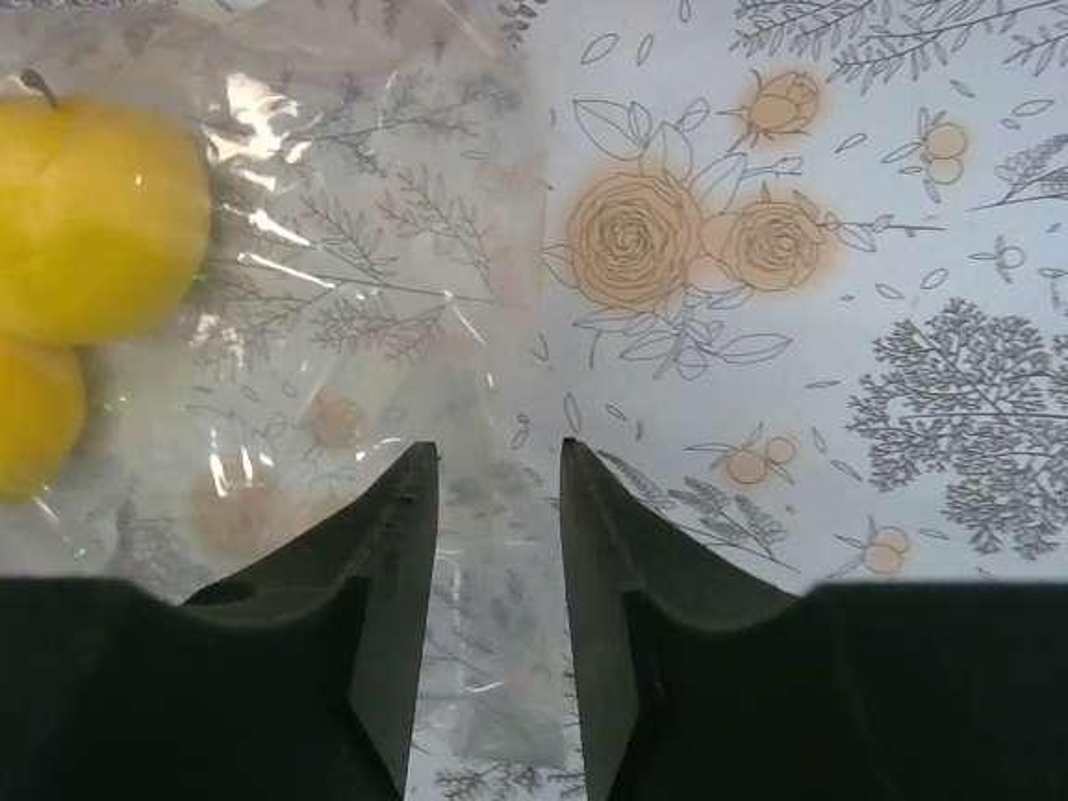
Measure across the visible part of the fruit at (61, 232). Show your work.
Actual size ≈ 6.6 cm
Opposite edges: (61, 99), (61, 343)
Size in pixels = 343 - 99 = 244 px
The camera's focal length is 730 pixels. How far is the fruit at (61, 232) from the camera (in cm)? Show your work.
Distance from the camera = focal length × actual size / size in pixels = 730 × 6.6 / 244 = 19.7 cm
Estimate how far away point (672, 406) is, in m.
0.224
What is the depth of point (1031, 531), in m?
0.205
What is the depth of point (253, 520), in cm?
26.4
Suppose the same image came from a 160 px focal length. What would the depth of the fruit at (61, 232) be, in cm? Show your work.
Distance from the camera = focal length × actual size / size in pixels = 160 × 6.6 / 244 = 4.3 cm
